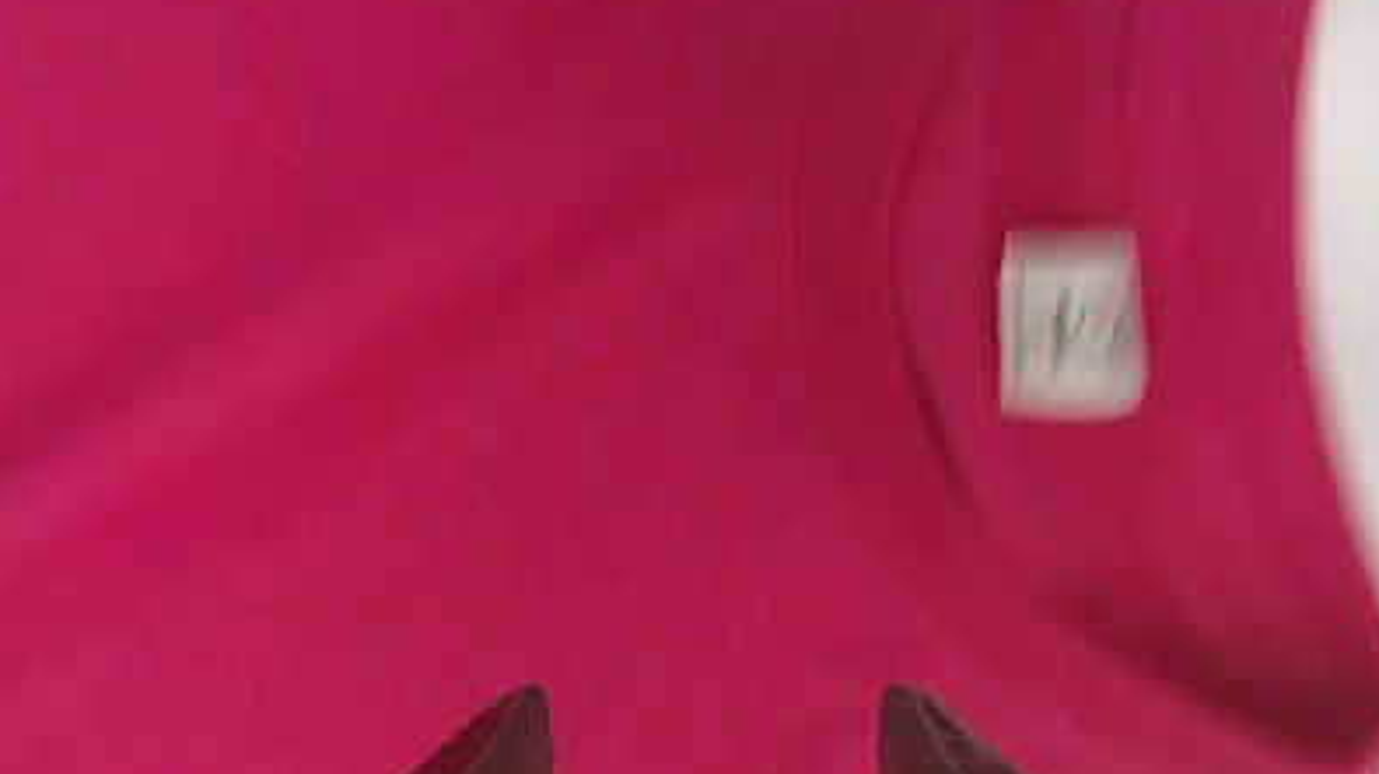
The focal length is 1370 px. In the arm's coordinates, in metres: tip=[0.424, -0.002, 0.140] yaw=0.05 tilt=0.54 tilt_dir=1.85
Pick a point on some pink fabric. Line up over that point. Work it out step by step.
Pink fabric: at (306, 225)
Going straight down, the gripper lands at: (813, 430)
Error right in the image ≈ -0.098 m
Error up in the image ≈ 0.038 m
Image right, in the arm's axes = (cos(yaw), sin(yaw)) = (cos(0.05), sin(0.05)) = (0.999, 0.050)
Image up, in the arm's axes = (-sin(yaw), cos(yaw)) = (-0.050, 0.999)
Move = error right × image right + error up × image up = -0.098 × (0.999, 0.050) + 0.038 × (-0.050, 0.999) = (-0.100, 0.033) m
Goal = tip + move = (0.424, -0.002) + (-0.100, 0.033) = (0.324, 0.031) m
Length of the move = √((-0.100)² + 0.033²) = 0.105 m
Lined up to begin with (within 0.02 m)? 0.105 ≥ 0.02, so no
